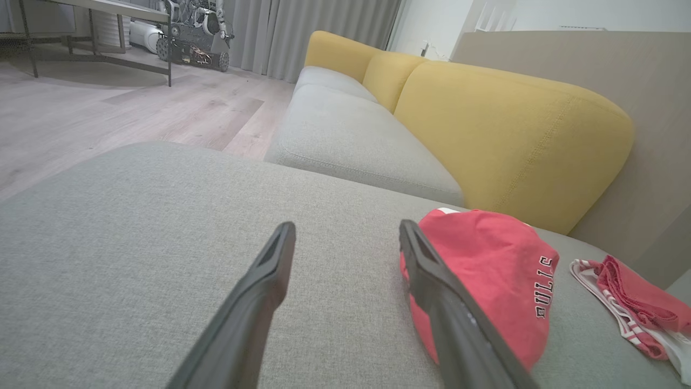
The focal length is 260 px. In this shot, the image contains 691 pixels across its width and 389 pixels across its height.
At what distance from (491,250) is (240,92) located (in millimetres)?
2577

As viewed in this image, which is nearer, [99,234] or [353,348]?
[353,348]

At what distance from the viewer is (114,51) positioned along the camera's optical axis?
229.1 centimetres

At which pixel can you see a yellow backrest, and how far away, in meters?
[513, 135], 0.682 meters

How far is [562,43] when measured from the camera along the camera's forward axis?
93.9cm

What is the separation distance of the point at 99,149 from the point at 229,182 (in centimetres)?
101.5

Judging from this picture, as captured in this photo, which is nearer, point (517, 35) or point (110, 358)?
point (110, 358)

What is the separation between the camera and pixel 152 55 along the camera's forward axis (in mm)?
2611

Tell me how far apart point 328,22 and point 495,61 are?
2629 millimetres

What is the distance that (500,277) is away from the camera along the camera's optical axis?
22.3 cm

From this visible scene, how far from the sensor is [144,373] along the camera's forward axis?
0.532 ft

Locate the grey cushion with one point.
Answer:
[135,242]

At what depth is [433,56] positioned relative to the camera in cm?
197.0

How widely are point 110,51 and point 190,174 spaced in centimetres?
300.0

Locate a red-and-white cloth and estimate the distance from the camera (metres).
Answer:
(632, 294), 0.357 metres

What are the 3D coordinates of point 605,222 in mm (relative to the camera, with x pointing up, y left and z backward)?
(-43, -722, -703)

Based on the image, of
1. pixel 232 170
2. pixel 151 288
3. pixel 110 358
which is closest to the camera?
pixel 110 358

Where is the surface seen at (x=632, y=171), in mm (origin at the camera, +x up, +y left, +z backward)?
(94, -762, -662)

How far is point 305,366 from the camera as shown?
19.3 cm

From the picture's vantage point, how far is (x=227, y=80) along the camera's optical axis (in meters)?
2.556

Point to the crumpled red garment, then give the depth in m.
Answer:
(485,270), 0.232 m
